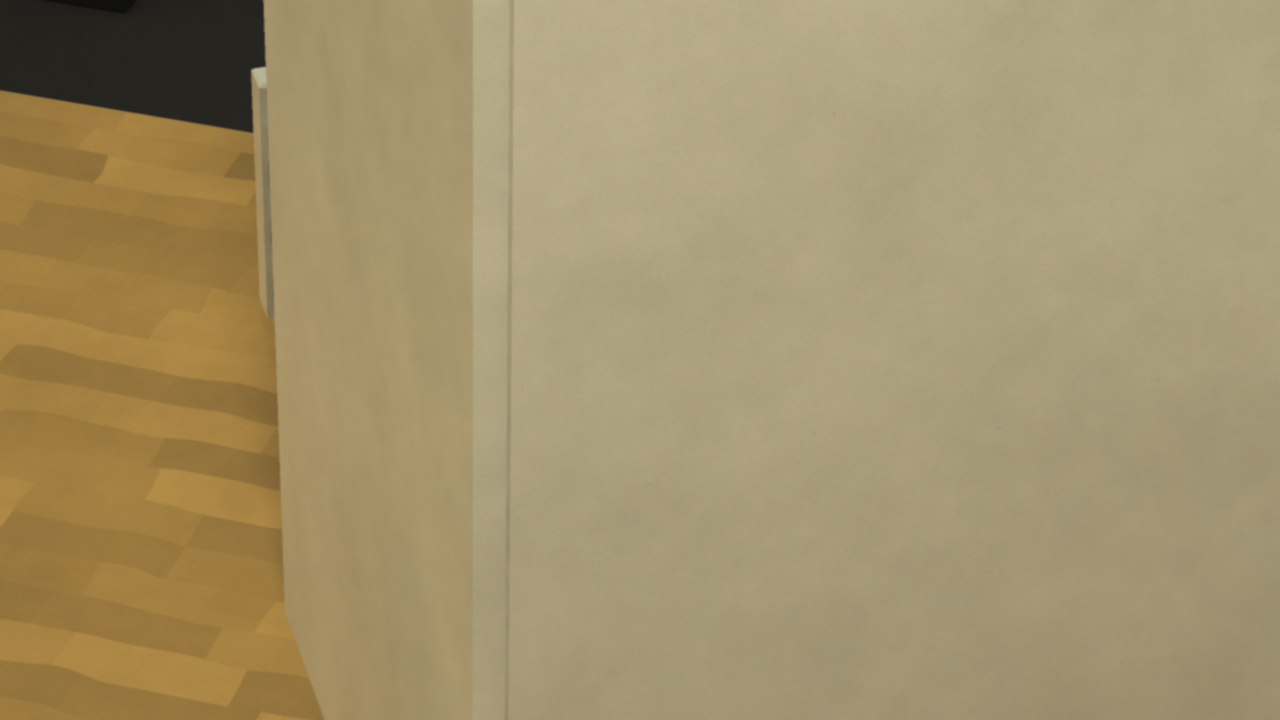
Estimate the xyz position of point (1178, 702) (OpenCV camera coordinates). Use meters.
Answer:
(0.140, 0.089, 0.992)

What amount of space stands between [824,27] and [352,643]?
12.03 inches

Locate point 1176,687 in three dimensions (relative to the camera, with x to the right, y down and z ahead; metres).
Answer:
(0.139, 0.085, 0.989)

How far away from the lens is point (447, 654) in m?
0.946

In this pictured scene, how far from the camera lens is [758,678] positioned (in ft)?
3.096

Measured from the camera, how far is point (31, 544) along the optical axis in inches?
47.60

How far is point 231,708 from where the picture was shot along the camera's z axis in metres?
1.146

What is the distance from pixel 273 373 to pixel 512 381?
0.431 metres

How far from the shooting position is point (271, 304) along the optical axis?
4.207 ft

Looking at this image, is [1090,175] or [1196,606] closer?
[1090,175]

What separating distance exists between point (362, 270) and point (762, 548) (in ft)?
0.445

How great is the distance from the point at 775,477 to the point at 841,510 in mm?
22

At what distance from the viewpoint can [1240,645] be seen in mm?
987

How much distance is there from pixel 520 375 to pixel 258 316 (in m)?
0.461

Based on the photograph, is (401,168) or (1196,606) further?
(1196,606)

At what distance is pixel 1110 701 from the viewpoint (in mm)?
984

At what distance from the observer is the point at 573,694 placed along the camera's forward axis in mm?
928

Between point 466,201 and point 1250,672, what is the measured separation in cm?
27.0

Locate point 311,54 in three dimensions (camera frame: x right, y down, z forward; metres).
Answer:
(-0.086, -0.080, 1.004)

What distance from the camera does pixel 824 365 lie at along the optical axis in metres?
0.894
